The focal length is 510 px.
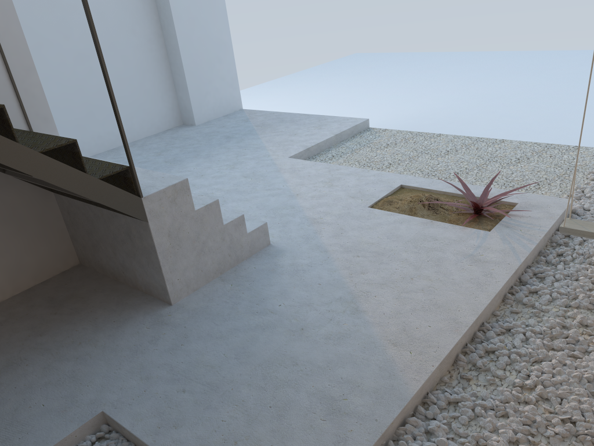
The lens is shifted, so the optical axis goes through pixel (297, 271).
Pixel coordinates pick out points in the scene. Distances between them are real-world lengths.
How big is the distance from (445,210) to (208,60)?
15.7ft

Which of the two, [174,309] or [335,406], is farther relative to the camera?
[174,309]

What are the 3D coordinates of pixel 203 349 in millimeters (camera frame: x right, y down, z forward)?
(-515, 428, 2817)

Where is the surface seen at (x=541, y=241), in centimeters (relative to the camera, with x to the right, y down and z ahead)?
(165, -20, 345)

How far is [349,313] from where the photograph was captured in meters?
2.95

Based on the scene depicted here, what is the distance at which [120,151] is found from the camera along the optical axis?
21.9 feet

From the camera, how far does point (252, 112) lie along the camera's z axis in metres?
7.70

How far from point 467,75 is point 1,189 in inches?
435

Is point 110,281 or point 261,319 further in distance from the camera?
point 110,281

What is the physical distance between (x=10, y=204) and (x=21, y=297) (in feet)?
2.11

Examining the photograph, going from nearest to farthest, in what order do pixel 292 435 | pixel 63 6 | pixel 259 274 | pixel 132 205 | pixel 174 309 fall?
1. pixel 292 435
2. pixel 132 205
3. pixel 174 309
4. pixel 259 274
5. pixel 63 6

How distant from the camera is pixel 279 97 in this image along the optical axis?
12.2 meters

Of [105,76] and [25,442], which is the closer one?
[25,442]

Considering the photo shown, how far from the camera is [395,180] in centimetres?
466

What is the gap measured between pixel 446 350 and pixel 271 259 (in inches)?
58.3

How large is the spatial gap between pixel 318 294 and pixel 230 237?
30.4 inches

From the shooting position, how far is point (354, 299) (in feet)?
10.1

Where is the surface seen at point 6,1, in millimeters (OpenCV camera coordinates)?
(-1781, -1651, 3135)

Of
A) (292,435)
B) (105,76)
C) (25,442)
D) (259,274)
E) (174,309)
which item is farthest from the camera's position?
(259,274)

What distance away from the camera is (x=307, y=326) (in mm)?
2885

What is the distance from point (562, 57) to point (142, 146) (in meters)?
10.8

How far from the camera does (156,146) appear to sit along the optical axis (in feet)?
21.8

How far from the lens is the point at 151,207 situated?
2.95 metres
